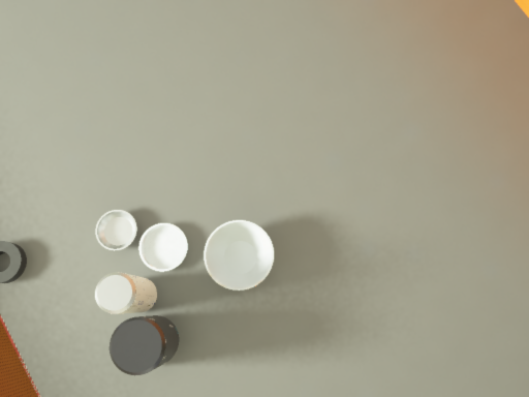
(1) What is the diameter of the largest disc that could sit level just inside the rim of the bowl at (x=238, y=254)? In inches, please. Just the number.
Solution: 4
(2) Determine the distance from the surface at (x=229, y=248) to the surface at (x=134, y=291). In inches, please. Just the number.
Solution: 7
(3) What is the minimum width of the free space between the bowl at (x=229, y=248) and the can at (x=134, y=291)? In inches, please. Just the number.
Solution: 3
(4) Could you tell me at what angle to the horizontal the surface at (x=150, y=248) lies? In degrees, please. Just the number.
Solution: 0
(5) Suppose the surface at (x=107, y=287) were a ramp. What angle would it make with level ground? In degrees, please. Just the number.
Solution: 0
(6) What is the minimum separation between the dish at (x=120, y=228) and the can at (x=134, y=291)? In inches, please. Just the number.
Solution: 2
